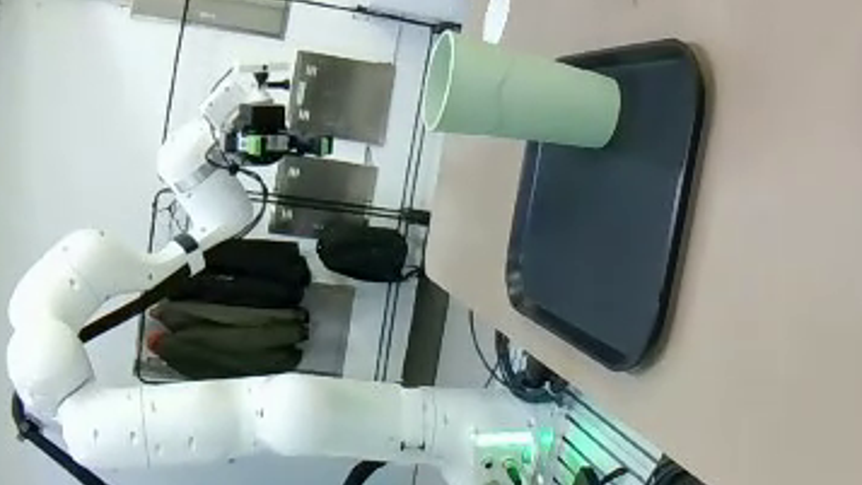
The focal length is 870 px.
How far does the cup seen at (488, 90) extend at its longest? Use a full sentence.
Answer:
From one end to the other, the cup seen at (488, 90) is roughly 6.9 inches.
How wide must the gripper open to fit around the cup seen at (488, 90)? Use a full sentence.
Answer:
To grasp the cup seen at (488, 90), the gripper must open about 2.8 inches.
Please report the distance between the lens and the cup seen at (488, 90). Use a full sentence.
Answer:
Relative to the camera, the cup seen at (488, 90) sits at a depth of 27.1 inches.
